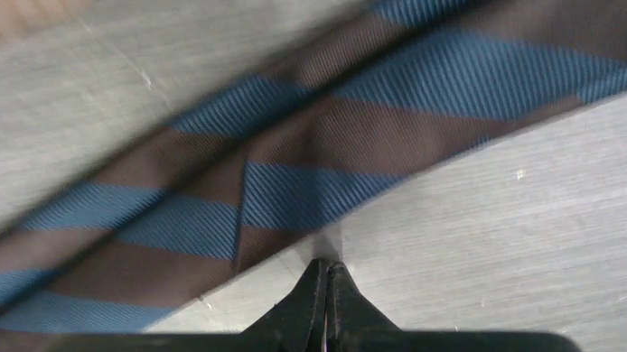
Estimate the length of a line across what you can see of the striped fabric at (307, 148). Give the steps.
True size ≈ 4.8 cm
Edges: (266, 66), (341, 216)
Size in pixels = √((341 − 266)² + (216 − 66)²) = 168 px
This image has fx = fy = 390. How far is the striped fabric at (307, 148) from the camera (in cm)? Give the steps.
Distance from the camera = focal length × true size / size in pixels = 390 × 4.8 / 168 = 11.1 cm
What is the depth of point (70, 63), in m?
0.097
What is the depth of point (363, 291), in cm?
16.1
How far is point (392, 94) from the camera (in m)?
0.104
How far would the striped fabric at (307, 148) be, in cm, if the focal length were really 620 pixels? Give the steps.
Distance from the camera = focal length × true size / size in pixels = 620 × 4.8 / 168 = 17.7 cm
